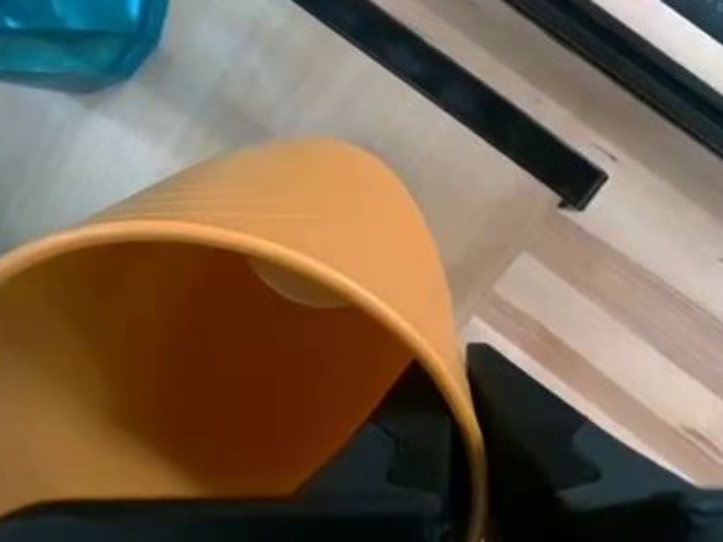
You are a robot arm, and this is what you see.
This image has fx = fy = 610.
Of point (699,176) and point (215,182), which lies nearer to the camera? Point (215,182)
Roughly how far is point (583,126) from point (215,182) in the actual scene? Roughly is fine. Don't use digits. Twenty-five centimetres
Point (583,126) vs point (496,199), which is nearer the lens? Point (496,199)
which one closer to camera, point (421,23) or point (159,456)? Point (159,456)
